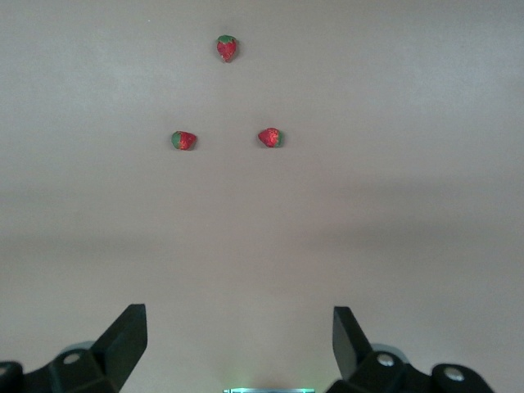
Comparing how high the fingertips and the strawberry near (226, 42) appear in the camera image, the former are lower.
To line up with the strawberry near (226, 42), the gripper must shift left.
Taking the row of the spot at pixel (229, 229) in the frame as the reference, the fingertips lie below it.
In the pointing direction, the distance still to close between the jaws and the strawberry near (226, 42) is 345 mm.
